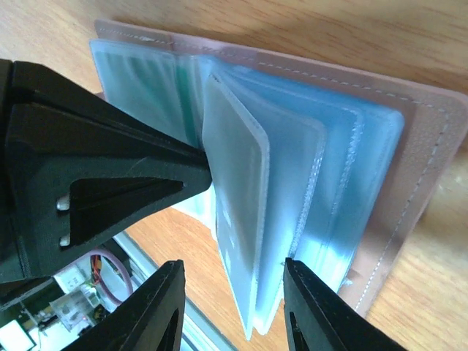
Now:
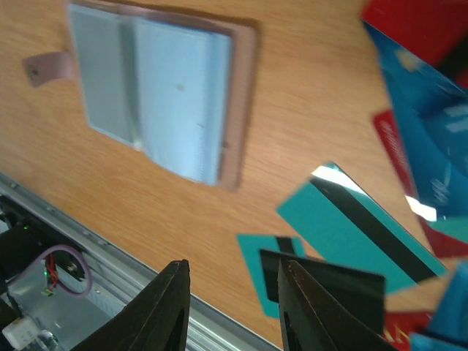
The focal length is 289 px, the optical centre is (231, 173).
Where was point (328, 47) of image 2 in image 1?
out of view
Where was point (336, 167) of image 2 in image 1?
out of view
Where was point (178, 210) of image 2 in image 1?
hidden
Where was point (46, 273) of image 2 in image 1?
[91, 270]
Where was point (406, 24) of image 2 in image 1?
out of view
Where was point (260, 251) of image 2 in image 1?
out of view
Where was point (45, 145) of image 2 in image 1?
hidden
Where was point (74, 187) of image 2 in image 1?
hidden
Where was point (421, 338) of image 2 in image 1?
out of view
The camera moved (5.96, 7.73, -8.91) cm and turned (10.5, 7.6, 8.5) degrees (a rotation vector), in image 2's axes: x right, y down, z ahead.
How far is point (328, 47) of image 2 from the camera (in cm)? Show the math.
Same point in image 1: out of view, so can't triangulate
Estimated depth ≈ 13.4 cm
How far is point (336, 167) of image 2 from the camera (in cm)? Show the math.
Same point in image 1: out of view, so can't triangulate
Estimated depth ≈ 15.7 cm
